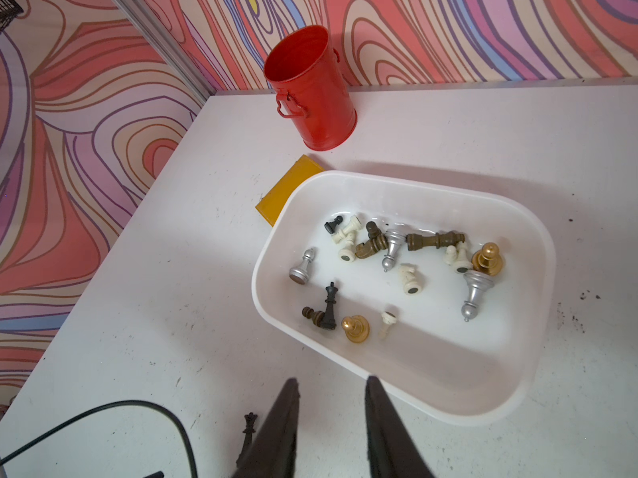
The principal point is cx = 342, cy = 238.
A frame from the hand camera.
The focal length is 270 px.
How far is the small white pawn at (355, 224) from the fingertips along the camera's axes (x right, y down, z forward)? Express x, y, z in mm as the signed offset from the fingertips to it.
27, -66, 235
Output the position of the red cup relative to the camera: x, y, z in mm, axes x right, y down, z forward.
-36, -183, 322
